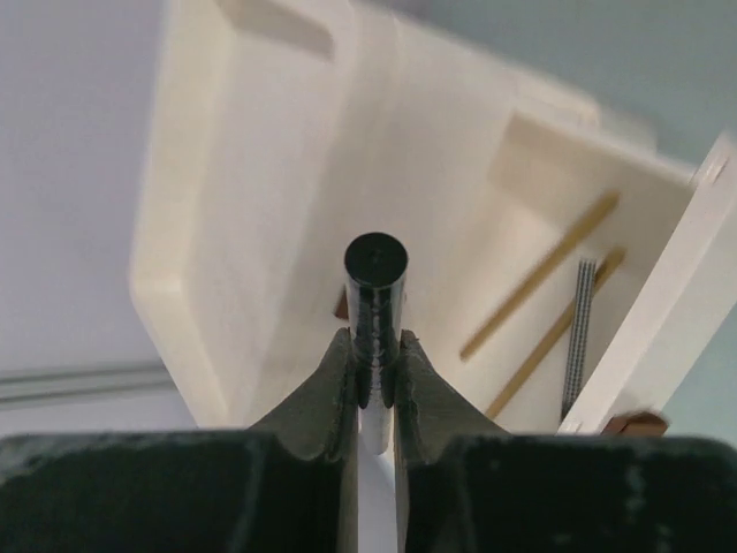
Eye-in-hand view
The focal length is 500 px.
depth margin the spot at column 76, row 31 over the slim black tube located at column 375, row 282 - 32.7 cm
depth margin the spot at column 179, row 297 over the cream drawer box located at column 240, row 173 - 9.1 cm
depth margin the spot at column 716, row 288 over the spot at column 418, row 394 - 11.6 cm
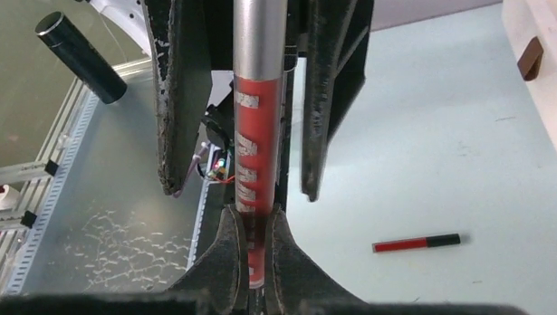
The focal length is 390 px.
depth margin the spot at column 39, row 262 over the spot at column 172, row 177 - 56.1 cm
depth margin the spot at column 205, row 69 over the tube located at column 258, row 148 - 2.4 cm
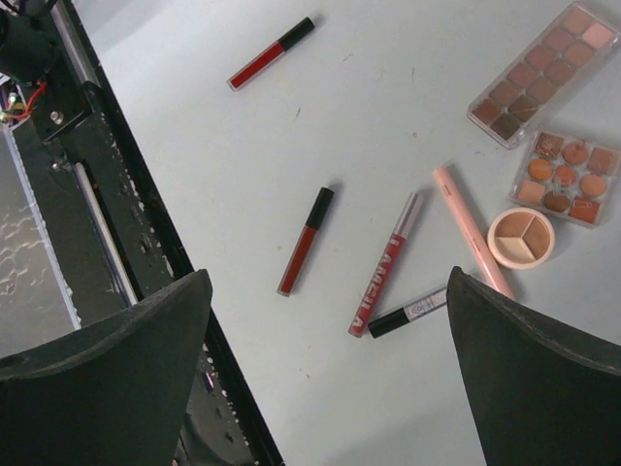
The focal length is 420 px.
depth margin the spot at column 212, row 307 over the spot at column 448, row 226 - 5.7 cm
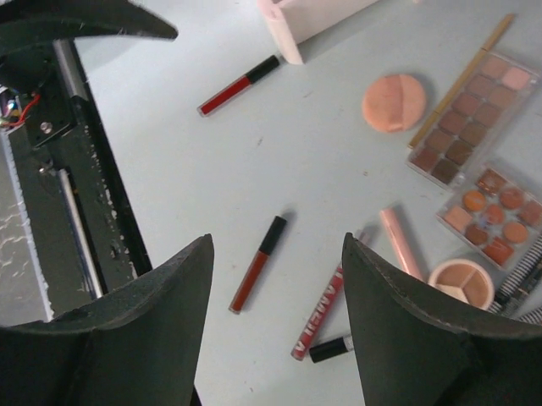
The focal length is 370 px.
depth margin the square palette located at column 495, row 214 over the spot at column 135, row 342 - 23.7 cm
